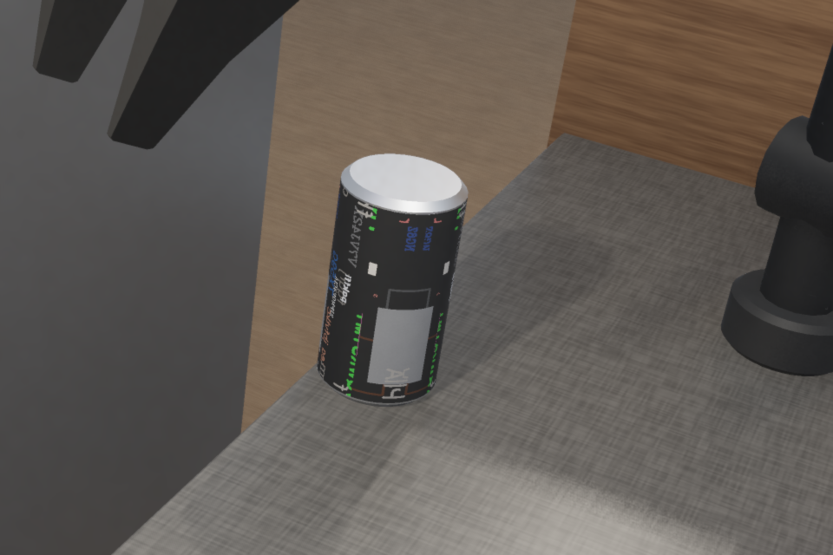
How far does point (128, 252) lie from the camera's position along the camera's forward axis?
1127mm

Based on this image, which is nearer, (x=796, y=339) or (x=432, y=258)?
(x=432, y=258)

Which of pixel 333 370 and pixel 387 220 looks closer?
pixel 387 220

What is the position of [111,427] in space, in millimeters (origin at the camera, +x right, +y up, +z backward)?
(-253, -125, -1191)

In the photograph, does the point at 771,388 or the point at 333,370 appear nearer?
the point at 333,370

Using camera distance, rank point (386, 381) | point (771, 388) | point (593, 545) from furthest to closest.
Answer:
point (771, 388)
point (386, 381)
point (593, 545)

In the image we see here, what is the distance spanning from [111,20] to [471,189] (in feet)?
8.94

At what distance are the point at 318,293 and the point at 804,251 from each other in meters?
1.84

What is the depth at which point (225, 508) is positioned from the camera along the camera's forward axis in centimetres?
67.2

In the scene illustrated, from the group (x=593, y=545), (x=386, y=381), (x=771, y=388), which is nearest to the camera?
(x=593, y=545)

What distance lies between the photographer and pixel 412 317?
74.0 centimetres

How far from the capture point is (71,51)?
0.43m

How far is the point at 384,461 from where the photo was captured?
2.373ft

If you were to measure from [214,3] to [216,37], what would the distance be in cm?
1.3

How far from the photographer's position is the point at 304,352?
2.44m

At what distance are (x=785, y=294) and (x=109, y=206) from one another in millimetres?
507

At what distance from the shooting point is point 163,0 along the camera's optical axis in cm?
37.3

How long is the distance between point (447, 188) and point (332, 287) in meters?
0.08

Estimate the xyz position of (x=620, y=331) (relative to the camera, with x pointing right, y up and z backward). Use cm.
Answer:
(12.5, -3.3, -88.0)

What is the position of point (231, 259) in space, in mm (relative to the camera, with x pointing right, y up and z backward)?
(-169, 16, -1306)

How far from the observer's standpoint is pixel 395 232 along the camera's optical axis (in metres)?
0.71

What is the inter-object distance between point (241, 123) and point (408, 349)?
0.54 meters

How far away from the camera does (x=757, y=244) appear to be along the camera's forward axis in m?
1.02
